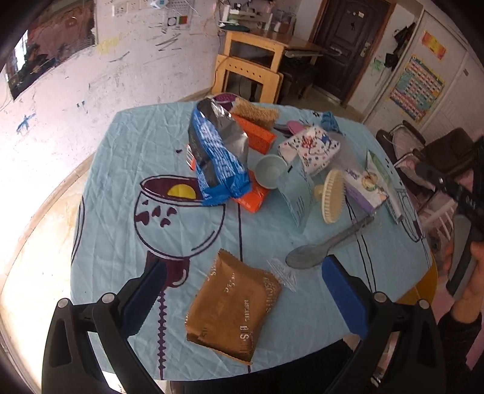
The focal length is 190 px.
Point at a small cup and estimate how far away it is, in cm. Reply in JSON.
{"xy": [269, 171], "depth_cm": 19.1}
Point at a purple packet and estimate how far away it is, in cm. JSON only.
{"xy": [365, 184], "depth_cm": 21.0}
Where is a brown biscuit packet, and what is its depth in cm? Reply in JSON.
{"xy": [233, 306], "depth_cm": 14.2}
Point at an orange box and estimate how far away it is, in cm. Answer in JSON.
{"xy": [253, 136], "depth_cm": 24.2}
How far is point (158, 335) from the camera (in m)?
0.13
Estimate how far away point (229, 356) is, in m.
0.12
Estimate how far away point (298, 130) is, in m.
0.28
